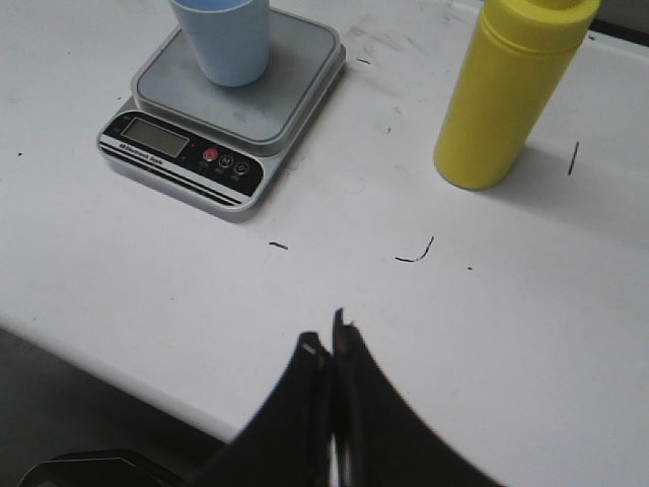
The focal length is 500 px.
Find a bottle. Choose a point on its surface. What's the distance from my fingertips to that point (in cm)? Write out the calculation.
Where the fingertips would meet: pixel (334, 368), depth ≈ 11.7 cm
Bottle: pixel (525, 41), depth ≈ 27.6 cm
Ahead = object depth − fingertip depth = 27.6 − 11.7 = 15.9 cm
Right of the fingertips ≈ 10.9 cm
Down from the fingertips ≈ -13.6 cm
Total distance = √(ahead² + right² + down²) = √(15.9² + 10.9² + (-13.6)²) = 23.6 cm
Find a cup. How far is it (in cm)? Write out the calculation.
Pixel: (226, 32)
Edges: (190, 43), (269, 43)
Apparent size = 269 − 190 = 79 px
Physical size ≈ 6.0 cm
Distance = focal length × physical size ÷ apparent size = 500 × 6.0 ÷ 79 = 38.0 cm
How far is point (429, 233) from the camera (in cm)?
39.7
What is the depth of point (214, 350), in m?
0.350
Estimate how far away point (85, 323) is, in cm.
35.8
